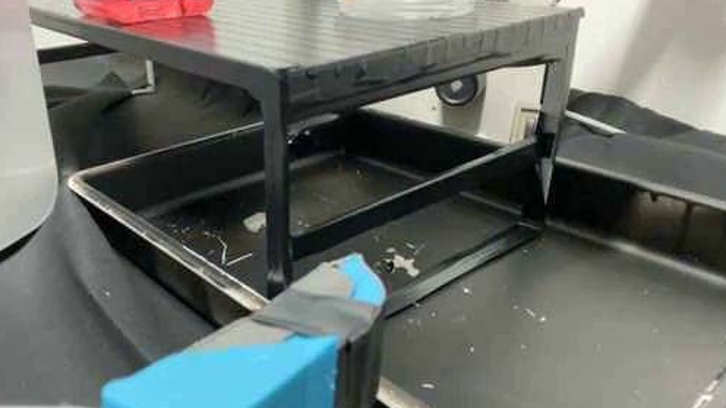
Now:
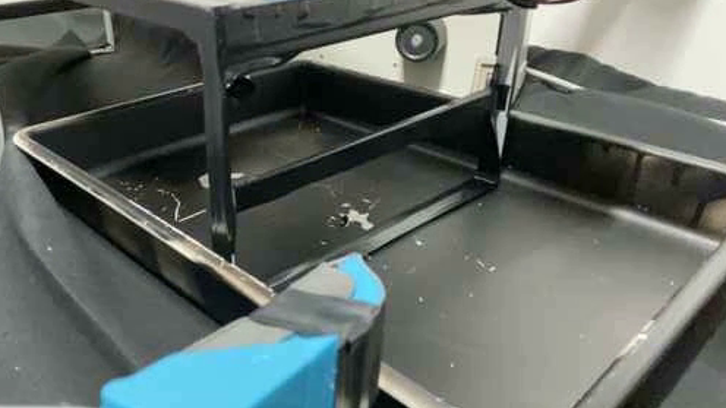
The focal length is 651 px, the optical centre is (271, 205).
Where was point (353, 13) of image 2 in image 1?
[408, 70]
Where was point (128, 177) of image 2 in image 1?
[173, 219]
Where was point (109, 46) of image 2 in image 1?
[149, 86]
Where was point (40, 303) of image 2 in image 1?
[96, 346]
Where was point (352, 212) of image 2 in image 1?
[397, 258]
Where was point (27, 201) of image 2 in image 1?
[82, 245]
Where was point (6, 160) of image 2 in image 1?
[61, 203]
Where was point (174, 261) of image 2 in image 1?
[232, 310]
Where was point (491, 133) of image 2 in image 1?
[536, 180]
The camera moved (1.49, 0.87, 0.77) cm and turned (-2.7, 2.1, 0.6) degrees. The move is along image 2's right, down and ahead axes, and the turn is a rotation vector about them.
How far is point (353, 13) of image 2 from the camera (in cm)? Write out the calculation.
Same point in image 1: (408, 70)
Lens distortion: small
With the camera's turn undone = (408, 70) rotated by (2.7, -2.1, -0.6) degrees = (383, 37)
Disparity in x = 383 - 353 = 30 px
Pixels from centre = 383 - 271 = 112 px
Depth = (focal length * move right - pixels from centre * move ahead) / disparity = (651 * 1.49 - 112 * 0.77) / 30 = (969.99 - 86.24) / 30 = 883.75 / 30 = 29.5 cm
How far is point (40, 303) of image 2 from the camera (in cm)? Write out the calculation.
Same point in image 1: (96, 346)
Lens distortion: small
With the camera's turn undone = (96, 346) rotated by (2.7, -2.1, -0.6) degrees = (73, 317)
Disparity in x = 73 - 40 = 33 px
Pixels from centre = 73 - 271 = -198 px
Depth = (focal length * move right - pixels from centre * move ahead) / disparity = (651 * 1.49 - (-198) * 0.77) / 33 = (969.99 - (-152.46)) / 33 = 1122.45 / 33 = 34.0 cm
